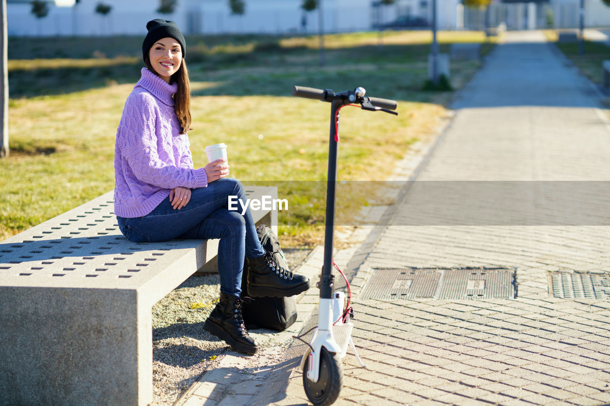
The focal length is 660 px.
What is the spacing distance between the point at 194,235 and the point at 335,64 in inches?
993

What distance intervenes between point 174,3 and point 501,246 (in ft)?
175

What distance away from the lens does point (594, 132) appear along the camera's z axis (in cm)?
1100

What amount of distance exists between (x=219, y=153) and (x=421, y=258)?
2.37 metres

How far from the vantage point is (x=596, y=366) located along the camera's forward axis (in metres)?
3.29

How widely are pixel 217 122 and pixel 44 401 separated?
9.97 m

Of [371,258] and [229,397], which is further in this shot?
[371,258]

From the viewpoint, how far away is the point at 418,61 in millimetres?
28750

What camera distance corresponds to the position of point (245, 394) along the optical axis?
128 inches

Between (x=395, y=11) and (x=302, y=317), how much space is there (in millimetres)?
59138

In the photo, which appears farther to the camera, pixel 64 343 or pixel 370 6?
pixel 370 6

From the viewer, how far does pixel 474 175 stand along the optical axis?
8.33 m

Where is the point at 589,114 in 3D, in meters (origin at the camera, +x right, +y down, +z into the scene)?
(5.60, -1.74, 12.96)

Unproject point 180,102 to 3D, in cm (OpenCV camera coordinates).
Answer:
(-69, -56, 367)

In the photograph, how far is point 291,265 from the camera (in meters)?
5.12

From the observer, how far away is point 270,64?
1124 inches

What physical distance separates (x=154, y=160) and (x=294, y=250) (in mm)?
2323

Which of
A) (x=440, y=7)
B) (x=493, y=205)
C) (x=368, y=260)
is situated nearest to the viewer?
(x=368, y=260)

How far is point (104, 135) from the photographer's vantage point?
11117mm

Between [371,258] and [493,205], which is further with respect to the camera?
[493,205]

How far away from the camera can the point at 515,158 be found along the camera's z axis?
30.4 ft

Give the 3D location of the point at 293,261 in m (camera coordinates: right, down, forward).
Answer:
(-0.09, 0.46, 5.25)

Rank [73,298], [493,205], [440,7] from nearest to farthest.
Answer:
[73,298], [493,205], [440,7]
